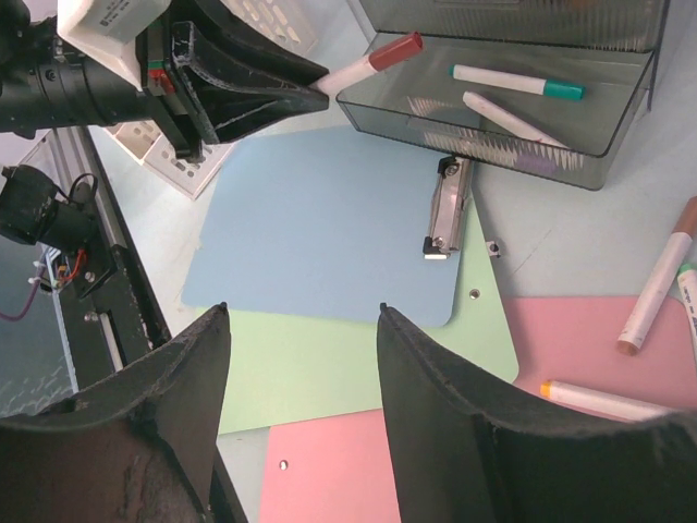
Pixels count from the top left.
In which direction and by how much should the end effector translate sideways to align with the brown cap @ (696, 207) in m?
0.269 meters right
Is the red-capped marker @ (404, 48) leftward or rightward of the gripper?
Right
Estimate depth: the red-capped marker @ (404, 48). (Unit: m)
0.269 meters
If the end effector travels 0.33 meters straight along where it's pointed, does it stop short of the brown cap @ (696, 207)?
Nope
